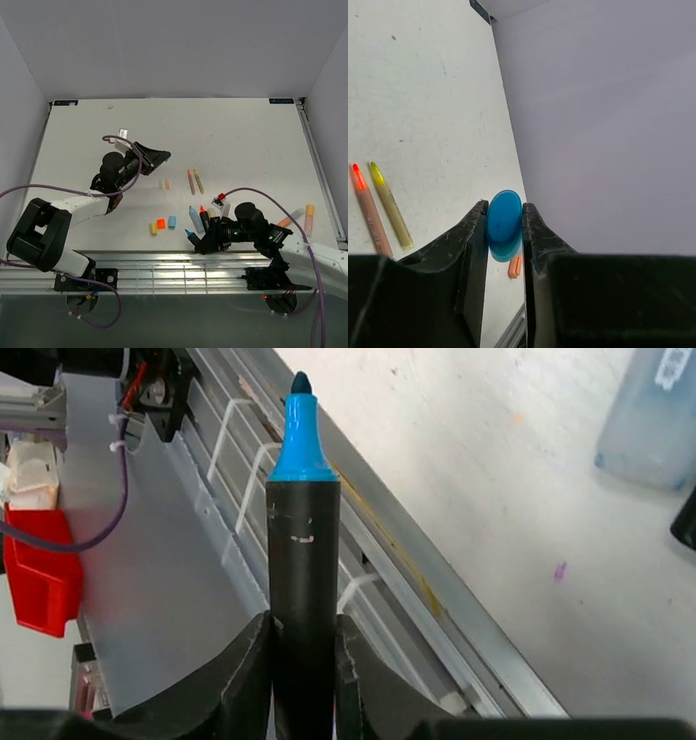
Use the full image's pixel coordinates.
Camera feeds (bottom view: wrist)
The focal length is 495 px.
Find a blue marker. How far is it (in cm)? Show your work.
Position in the image: (301, 639)
Opposite edges: (268, 570), (336, 570)
Span in the image = 336 - 268 = 68 px
Physical span ~ 1.7 cm
Depth = focal length * physical span / span in the image = 495 * 1.7 / 68 = 12.4 cm
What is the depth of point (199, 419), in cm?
34.5
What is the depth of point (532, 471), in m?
0.149
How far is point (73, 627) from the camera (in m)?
0.788
